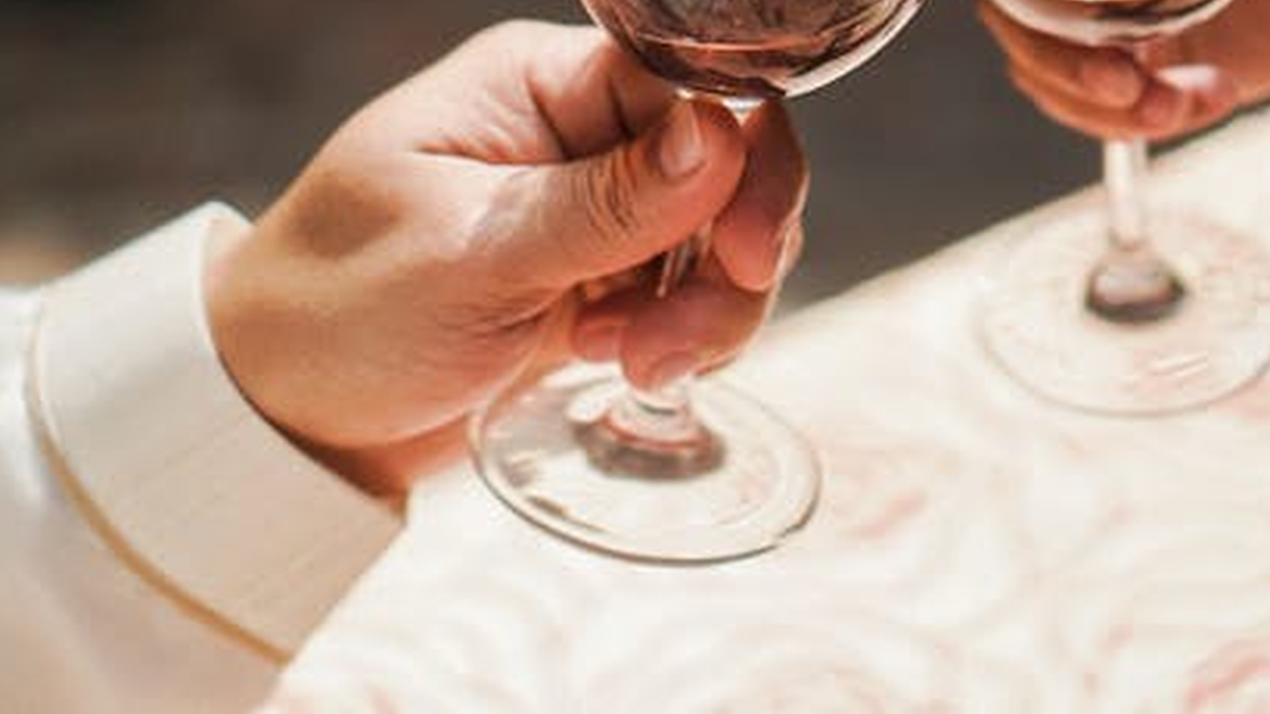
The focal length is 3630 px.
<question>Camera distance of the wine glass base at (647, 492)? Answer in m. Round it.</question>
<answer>About 0.75 meters</answer>
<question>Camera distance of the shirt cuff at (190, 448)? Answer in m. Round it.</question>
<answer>About 0.75 meters</answer>
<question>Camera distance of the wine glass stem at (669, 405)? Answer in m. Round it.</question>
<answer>About 0.77 meters</answer>
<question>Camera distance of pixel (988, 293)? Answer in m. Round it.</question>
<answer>About 0.86 meters</answer>
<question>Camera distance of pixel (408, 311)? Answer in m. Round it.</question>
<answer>About 0.74 meters</answer>
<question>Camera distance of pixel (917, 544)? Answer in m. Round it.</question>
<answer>About 0.76 meters</answer>
